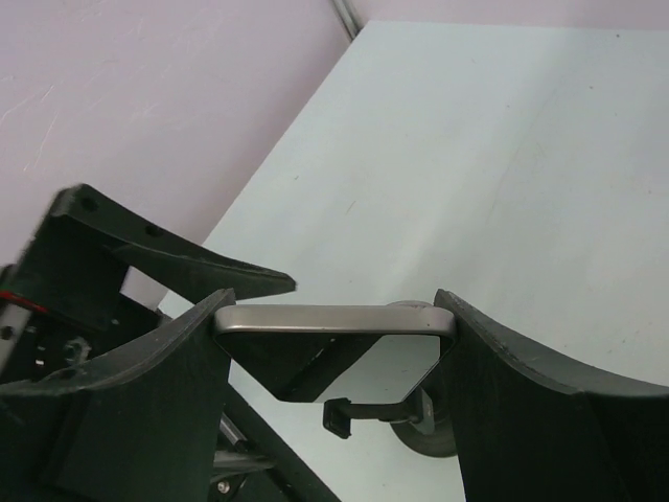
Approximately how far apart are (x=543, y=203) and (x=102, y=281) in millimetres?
467

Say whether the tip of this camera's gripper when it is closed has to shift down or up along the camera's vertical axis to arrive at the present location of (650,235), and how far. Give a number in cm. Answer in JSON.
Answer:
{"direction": "up", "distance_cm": 3.5}

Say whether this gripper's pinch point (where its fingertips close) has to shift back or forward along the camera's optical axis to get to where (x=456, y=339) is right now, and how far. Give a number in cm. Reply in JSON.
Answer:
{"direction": "back", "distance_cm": 2.9}

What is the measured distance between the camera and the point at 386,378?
0.15 m

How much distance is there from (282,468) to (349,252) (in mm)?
292

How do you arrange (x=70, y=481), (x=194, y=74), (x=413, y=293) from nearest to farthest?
(x=70, y=481) → (x=413, y=293) → (x=194, y=74)

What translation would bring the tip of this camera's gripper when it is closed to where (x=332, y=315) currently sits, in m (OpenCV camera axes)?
(-0.001, 0.000, -0.038)

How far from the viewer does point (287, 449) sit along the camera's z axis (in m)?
0.50

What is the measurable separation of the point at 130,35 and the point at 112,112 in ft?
0.38

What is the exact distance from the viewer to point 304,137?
0.75m

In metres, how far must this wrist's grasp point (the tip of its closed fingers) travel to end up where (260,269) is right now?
0.09

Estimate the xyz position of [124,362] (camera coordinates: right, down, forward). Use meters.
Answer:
(-0.044, 0.022, 0.083)

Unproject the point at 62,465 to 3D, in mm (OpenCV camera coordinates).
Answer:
(-40, 31, 59)

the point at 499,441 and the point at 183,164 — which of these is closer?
the point at 499,441

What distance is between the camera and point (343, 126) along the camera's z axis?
28.28 inches

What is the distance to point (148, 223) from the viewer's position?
22.3 cm

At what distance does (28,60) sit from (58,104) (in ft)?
0.19

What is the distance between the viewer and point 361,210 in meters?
0.62

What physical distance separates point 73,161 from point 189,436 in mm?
650

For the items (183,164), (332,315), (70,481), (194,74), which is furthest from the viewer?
(183,164)

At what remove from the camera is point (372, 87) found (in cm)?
72.7

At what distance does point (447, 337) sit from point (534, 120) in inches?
20.79

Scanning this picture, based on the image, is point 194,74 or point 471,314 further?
point 194,74

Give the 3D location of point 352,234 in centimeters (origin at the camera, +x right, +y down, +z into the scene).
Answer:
(2.0, -2.8, 60.3)

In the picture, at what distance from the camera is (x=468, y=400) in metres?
0.11

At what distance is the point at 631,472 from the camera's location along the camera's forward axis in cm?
5.4

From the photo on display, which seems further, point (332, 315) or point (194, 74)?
point (194, 74)
